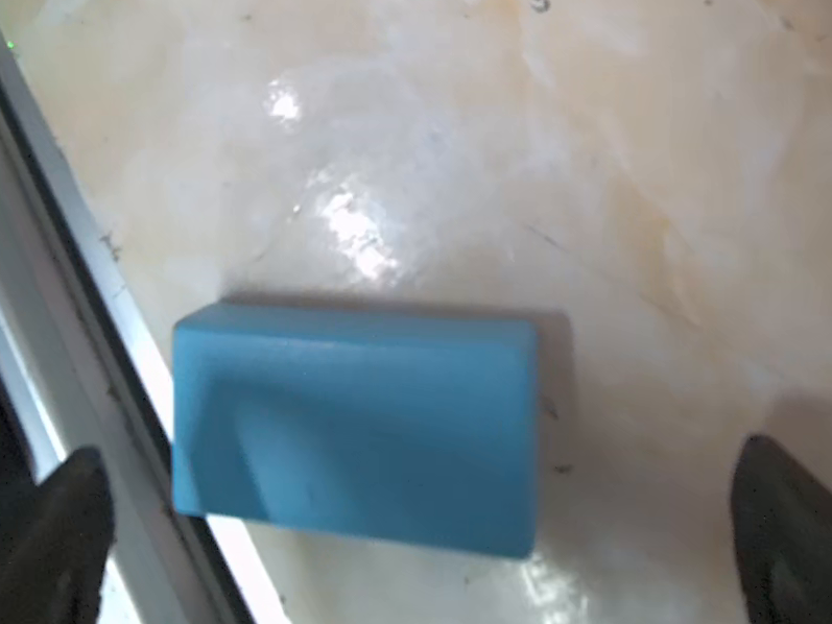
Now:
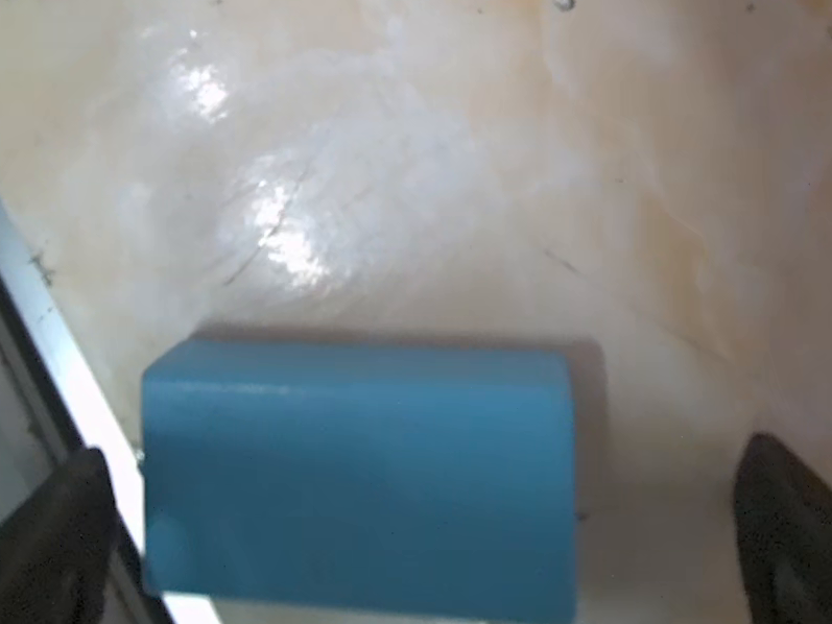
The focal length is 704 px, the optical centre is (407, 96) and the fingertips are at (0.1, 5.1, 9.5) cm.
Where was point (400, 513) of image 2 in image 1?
[387, 453]
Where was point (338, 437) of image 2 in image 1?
[337, 385]
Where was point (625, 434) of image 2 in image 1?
[601, 395]
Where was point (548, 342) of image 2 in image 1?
[525, 312]
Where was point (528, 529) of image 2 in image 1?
[494, 474]
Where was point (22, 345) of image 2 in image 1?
[100, 316]
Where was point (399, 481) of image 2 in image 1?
[386, 425]
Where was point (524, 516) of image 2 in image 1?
[491, 462]
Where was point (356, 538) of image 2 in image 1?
[352, 473]
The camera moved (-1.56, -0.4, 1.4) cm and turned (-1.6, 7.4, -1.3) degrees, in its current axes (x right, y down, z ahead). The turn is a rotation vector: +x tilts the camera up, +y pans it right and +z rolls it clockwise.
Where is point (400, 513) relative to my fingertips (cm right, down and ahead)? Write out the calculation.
Match in image 1: (387, 453)
Lens distortion: small
Without the rotation = (387, 453) rotated by (1.6, -7.4, 1.3) degrees = (288, 431)
Shift in x = 288 - 400 = -112 px
Pixels from centre = 288 - 407 = -119 px
Depth = (focal length · move right - pixels from centre · move ahead) / shift = (704 · (-1.56) - (-119) · 1.4) / (-112) = (-1098.24 - (-166.6)) / (-112) = -931.64 / (-112) = 8.3 cm
Right of the camera ≈ -0.1 cm
Down from the camera ≈ 4.6 cm
From the fingertips = (right, down, depth) - fingertips = (-0.1, 4.6, 8.3) - (0.1, 5.1, 9.5) = (-0.2, -0.5, -1.2) cm
Between the fingers? yes
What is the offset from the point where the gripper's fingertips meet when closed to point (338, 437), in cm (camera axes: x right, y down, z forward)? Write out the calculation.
Match in image 1: (337, 385)
Lens distortion: small
Without the rotation = (337, 385) rotated by (1.6, -7.4, 1.3) degrees = (238, 366)
Shift in x = 238 - 338 = -100 px
Pixels from centre = 238 - 407 = -169 px
Depth = (focal length · move right - pixels from centre · move ahead) / shift = (704 · (-1.56) - (-169) · 1.4) / (-100) = (-1098.24 - (-236.6)) / (-100) = -861.64 / (-100) = 8.6 cm
Right of the camera ≈ -0.8 cm
Down from the camera ≈ 3.9 cm
From the fingertips = (right, down, depth) - fingertips = (-0.8, 3.9, 8.6) - (0.1, 5.1, 9.5) = (-0.9, -1.2, -0.9) cm
Between the fingers? maybe
